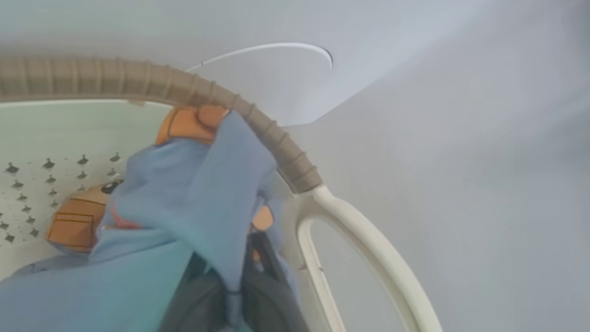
At what distance from the camera does pixel (524, 253) appear? (in centimeters)
Answer:
50.8 centimetres or so.
Could you estimate how much farther pixel (520, 262) is from the camera than pixel (275, 83)? (in centimeters)
Answer:
Pixel (520, 262) sits 28.9 centimetres further back.
Where along the depth axis is pixel (227, 10), counting from the camera? (in centimeters)
Answer:
About 12.6 centimetres.
Pixel (438, 297) — depth? (in centimeters)
Answer:
The camera is 39.2 centimetres from pixel (438, 297).
Depth to pixel (69, 202), please. (in centimeters)
Answer:
Close to 16.9 centimetres.
Does pixel (422, 165) fall at a range of less than 60 centimetres from the camera?
Answer:
Yes
